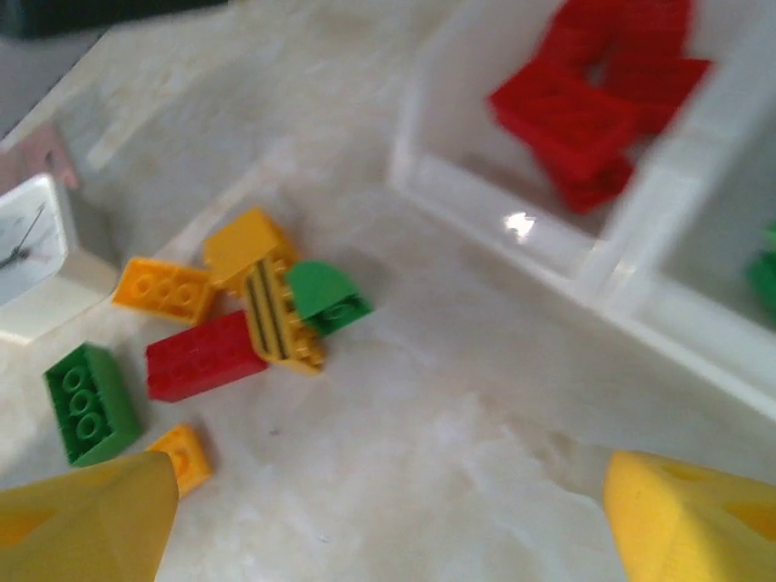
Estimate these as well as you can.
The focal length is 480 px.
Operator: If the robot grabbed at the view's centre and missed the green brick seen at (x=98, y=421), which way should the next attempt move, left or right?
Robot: left
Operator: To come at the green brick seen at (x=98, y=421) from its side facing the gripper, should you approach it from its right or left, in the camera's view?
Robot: right
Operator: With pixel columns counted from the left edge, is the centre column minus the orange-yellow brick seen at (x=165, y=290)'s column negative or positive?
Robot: positive
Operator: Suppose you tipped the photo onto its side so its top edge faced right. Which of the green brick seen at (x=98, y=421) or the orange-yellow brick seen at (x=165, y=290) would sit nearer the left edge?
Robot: the green brick
